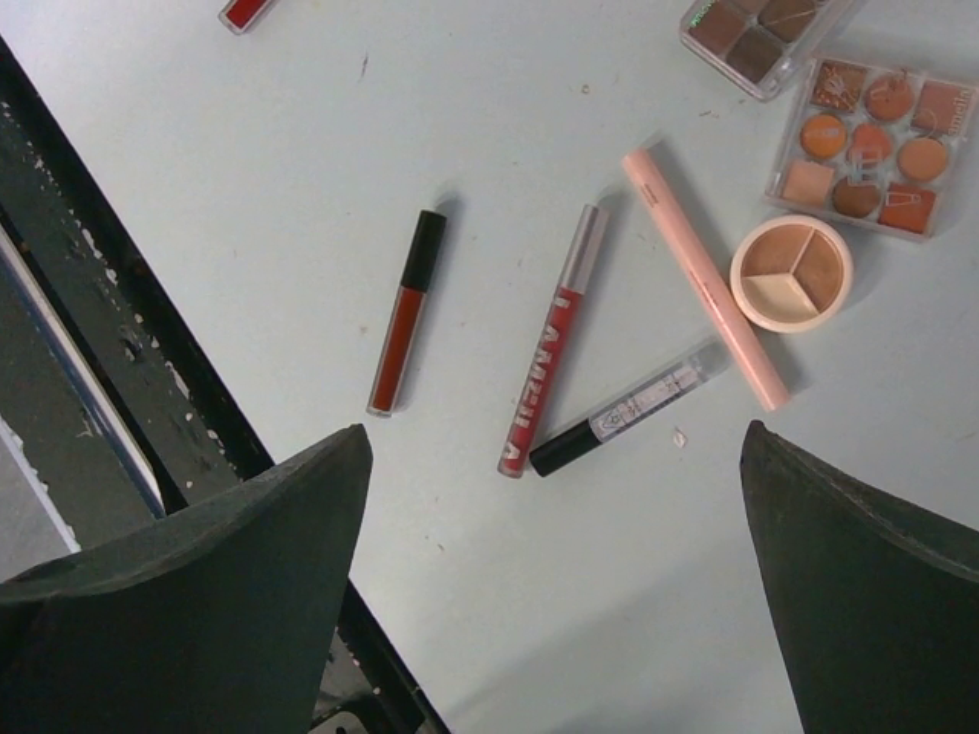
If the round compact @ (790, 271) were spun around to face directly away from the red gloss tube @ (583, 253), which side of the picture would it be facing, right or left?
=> right
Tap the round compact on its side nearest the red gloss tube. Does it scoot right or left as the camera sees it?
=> right
